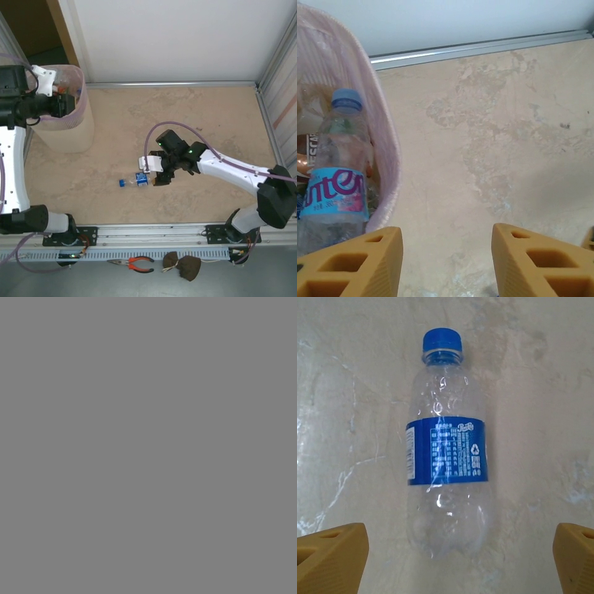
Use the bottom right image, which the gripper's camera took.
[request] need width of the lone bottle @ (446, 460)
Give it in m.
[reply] 0.052 metres
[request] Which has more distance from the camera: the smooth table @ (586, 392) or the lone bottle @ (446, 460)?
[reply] The smooth table
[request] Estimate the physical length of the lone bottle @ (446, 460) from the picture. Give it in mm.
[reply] 154 millimetres
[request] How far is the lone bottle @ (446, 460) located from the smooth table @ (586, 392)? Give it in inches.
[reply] 6.9 inches
